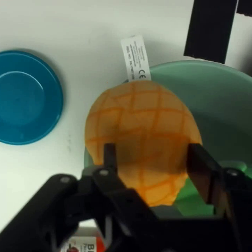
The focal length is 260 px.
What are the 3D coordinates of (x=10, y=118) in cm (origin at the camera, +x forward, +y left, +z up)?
(26.2, 12.2, 0.8)

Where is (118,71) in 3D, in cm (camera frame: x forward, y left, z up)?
(28.4, 0.9, 6.0)

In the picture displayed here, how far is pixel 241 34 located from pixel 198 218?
0.877 feet

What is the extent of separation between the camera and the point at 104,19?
276mm

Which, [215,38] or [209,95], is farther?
[215,38]

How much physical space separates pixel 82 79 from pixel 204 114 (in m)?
0.134

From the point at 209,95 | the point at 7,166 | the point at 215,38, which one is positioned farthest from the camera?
the point at 215,38

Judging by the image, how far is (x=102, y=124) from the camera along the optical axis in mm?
173

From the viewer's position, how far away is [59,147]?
28.3 cm

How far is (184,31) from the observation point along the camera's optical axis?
0.957 ft

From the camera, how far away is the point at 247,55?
12.08 inches

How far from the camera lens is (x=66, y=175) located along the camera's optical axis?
0.381ft

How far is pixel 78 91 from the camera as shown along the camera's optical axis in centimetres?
27.9

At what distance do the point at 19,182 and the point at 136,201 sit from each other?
0.224 metres

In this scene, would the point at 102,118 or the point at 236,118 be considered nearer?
the point at 102,118

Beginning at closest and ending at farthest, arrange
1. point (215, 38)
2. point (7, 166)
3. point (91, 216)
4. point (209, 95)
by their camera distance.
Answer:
point (91, 216) < point (209, 95) < point (7, 166) < point (215, 38)

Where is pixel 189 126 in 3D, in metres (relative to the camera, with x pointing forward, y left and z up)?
(0.175, -0.042, -0.001)

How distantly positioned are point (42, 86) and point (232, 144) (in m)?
0.207

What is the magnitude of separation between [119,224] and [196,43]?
0.838 feet

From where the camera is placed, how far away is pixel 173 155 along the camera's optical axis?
0.167 m

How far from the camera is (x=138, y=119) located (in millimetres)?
168

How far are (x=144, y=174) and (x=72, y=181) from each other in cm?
6.0

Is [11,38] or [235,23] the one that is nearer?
[11,38]
